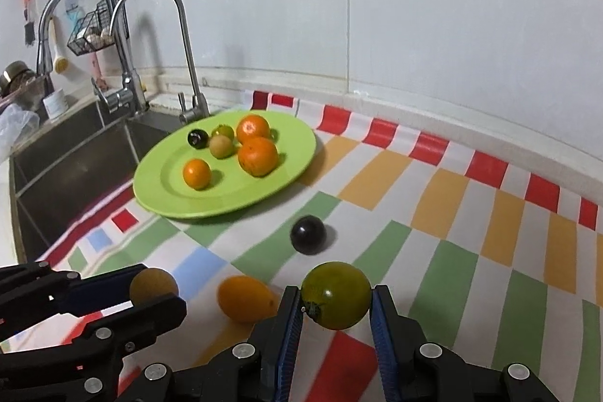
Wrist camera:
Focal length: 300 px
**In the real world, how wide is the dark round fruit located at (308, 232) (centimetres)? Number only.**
2.7

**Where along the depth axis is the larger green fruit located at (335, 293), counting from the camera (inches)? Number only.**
4.3

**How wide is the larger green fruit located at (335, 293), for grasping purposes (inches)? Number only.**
1.1

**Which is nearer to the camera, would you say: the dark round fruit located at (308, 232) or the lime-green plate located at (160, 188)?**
dark round fruit

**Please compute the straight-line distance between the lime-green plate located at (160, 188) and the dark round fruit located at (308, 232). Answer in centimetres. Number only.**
18.5

